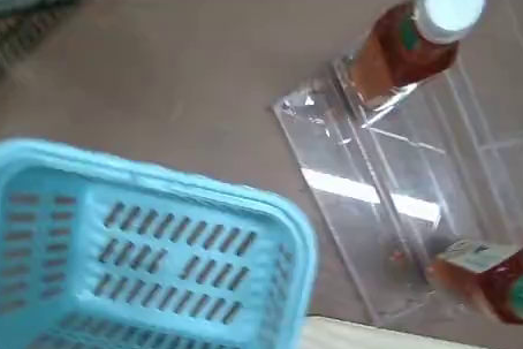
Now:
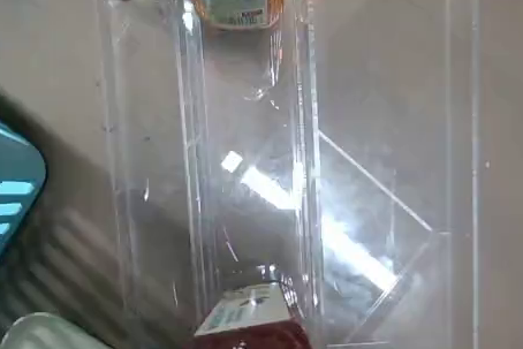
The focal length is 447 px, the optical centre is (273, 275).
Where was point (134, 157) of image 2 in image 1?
[326, 201]
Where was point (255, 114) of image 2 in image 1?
[391, 143]
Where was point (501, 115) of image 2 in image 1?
out of view
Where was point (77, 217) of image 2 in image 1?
hidden
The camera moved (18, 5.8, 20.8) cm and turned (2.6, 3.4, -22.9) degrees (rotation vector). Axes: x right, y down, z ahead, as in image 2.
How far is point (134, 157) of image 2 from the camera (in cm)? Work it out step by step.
Match in image 1: (326, 201)
Lens distortion: small
Corrected for the turn = (326, 201) rotated by (-2.6, -3.4, 22.9) degrees = (320, 242)
Disparity in x = 320 − 134 = 186 px
Pixels from centre = 320 − 273 = 47 px
Depth = (focal length × move right − pixels from centre × move ahead) ÷ disparity = (447 × 18 − 47 × 20.8) ÷ 186 = (8046 − 977.6) ÷ 186 = 7068.4 ÷ 186 = 38.0 cm
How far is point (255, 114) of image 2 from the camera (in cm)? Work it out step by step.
Match in image 1: (391, 143)
Lens distortion: small
Corrected for the turn = (391, 143) rotated by (-2.6, -3.4, 22.9) degrees = (399, 216)
Disparity in x = 399 − 255 = 144 px
Pixels from centre = 399 − 273 = 126 px
Depth = (focal length × move right − pixels from centre × move ahead) ÷ disparity = (447 × 18 − 126 × 20.8) ÷ 144 = (8046 − 2620.8) ÷ 144 = 5425.2 ÷ 144 = 37.7 cm
